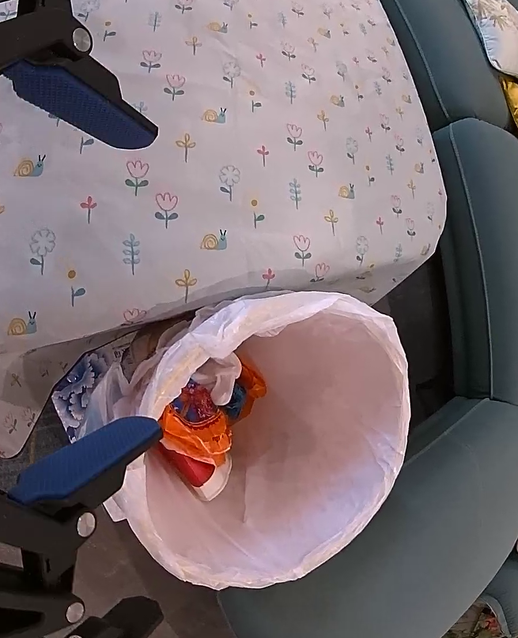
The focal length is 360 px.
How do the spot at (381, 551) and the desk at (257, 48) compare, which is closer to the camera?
The desk at (257, 48).
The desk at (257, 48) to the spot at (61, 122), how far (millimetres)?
184 mm.
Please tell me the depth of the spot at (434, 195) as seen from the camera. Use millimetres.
368 mm.
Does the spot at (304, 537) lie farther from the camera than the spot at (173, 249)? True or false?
True.
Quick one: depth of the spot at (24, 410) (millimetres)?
276 mm.
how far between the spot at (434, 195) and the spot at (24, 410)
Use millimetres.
499 mm.
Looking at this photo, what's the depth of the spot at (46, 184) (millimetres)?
178 mm.
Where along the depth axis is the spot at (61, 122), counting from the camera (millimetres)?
177 mm.
